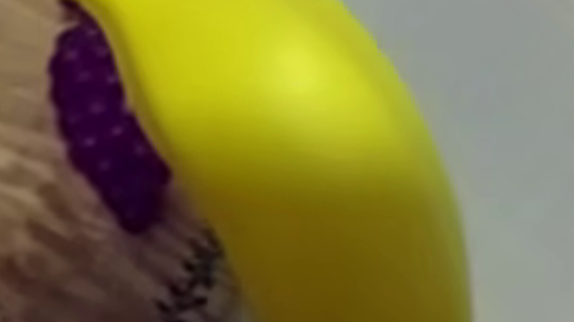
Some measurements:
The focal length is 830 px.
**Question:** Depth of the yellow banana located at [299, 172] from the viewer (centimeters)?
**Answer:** 10.2 centimeters

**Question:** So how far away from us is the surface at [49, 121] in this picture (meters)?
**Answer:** 0.430 meters

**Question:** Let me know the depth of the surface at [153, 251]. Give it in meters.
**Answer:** 0.415 meters

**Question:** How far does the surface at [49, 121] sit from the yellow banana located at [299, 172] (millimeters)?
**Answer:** 353 millimeters

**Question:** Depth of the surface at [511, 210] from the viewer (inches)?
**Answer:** 18.7 inches

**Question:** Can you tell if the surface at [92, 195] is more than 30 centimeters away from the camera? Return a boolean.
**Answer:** true

